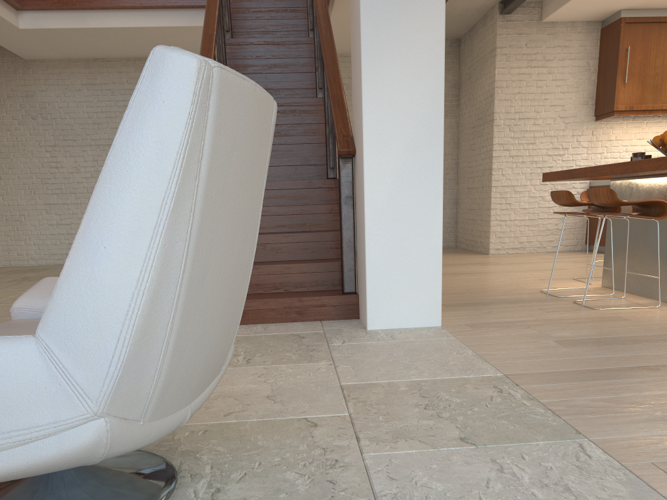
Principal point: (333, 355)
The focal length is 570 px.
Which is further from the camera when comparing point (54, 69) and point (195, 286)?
point (54, 69)

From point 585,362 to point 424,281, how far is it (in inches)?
42.5

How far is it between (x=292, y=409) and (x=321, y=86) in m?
4.01

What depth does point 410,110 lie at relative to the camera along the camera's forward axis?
3.07 meters

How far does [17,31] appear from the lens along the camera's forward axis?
22.2 ft

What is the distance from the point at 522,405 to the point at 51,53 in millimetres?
8419

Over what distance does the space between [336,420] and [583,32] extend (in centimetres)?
731

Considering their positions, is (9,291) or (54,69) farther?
(54,69)

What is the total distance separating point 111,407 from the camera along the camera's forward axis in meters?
1.04

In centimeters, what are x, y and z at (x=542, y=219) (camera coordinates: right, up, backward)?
(279, 182, -759)

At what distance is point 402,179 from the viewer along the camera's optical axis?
316 centimetres

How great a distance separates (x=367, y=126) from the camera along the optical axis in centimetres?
307

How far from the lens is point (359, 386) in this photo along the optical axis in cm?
232

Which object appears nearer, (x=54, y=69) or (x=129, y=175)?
(x=129, y=175)

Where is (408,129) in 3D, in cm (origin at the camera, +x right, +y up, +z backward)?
(41, 123, -309)

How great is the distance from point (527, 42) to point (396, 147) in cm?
520

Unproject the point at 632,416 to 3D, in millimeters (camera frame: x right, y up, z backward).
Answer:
(1002, -203, -1901)

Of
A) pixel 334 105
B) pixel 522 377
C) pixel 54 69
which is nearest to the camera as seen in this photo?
pixel 522 377

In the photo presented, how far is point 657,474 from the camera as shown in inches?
59.1

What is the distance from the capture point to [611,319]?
3401mm

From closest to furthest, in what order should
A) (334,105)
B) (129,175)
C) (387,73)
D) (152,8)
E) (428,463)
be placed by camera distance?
(129,175)
(428,463)
(387,73)
(334,105)
(152,8)

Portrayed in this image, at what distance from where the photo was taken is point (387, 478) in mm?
1535

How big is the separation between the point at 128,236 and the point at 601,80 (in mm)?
7852
